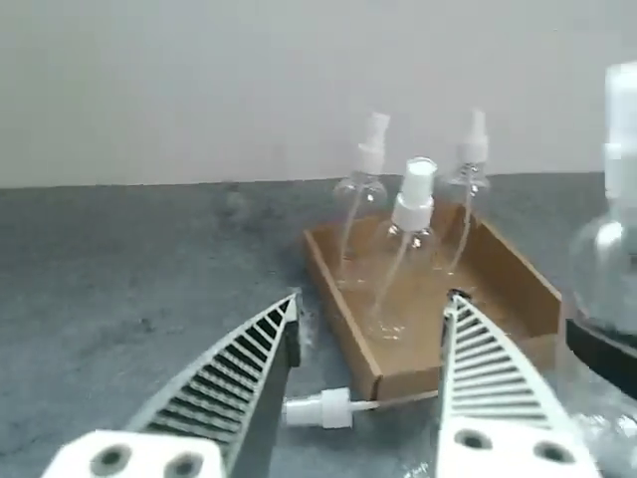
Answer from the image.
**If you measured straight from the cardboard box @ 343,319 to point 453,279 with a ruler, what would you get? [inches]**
5.2 inches

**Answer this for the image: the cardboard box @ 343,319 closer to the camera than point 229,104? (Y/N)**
Y

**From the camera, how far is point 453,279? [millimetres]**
380 millimetres

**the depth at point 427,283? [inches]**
14.8 inches

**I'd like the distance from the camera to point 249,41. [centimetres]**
40.7 centimetres

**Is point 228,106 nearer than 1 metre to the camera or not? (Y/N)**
Y

